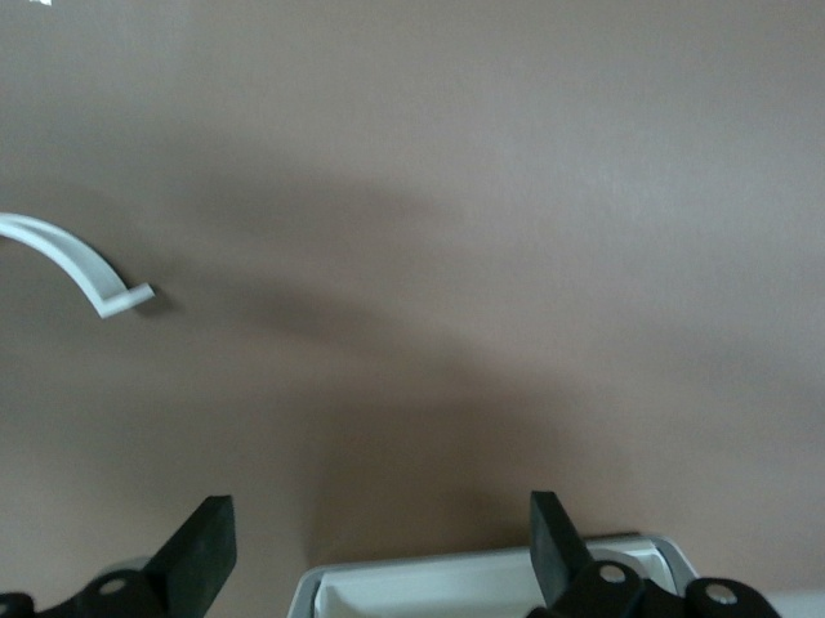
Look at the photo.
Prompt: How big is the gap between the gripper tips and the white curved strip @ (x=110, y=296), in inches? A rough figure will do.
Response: 10in in a straight line.

